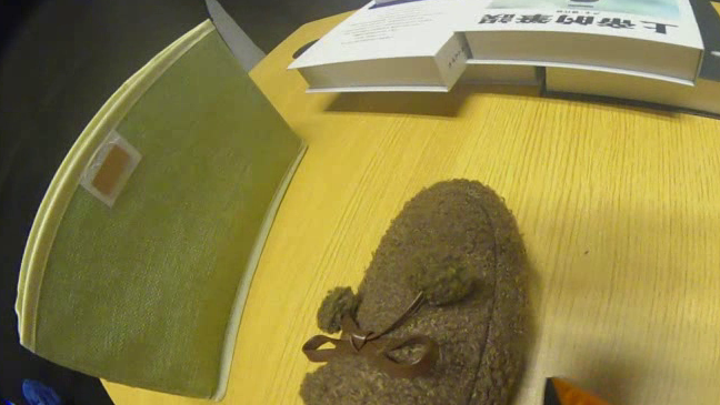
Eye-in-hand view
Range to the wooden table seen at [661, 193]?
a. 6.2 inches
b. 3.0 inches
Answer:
a.
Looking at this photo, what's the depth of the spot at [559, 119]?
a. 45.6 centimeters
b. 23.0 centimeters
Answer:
b.
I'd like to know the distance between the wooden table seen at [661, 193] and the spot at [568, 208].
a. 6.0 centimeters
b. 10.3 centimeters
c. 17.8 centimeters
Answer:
a.
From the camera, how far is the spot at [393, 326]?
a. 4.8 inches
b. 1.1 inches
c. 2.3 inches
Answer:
a.
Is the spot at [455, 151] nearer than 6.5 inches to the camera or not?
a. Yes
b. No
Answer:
b.
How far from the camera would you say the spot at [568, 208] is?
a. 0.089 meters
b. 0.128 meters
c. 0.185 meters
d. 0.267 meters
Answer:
c.
